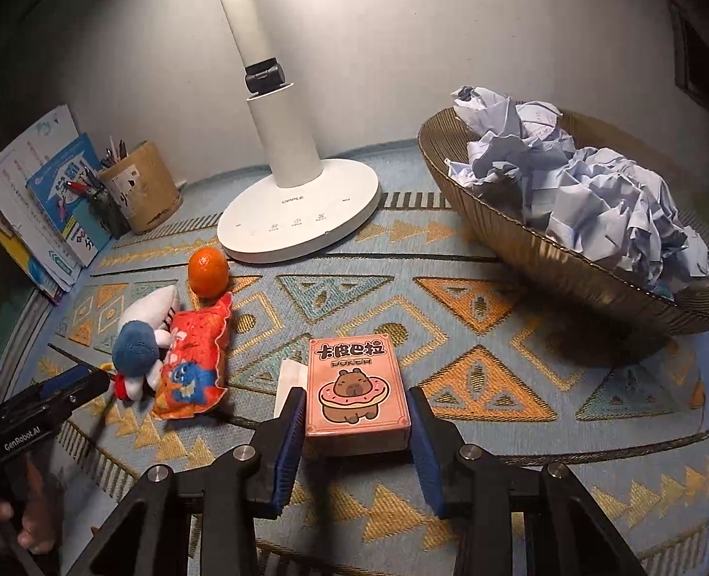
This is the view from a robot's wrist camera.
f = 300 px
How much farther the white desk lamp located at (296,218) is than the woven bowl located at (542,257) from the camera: five inches.
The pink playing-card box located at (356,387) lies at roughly four inches from the camera.
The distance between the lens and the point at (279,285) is eight inches.
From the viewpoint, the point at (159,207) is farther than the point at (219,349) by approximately seven inches.
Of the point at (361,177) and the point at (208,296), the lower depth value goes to the point at (208,296).
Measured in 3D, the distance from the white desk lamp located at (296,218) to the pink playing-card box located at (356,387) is six inches.
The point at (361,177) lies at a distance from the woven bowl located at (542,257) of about eight inches.
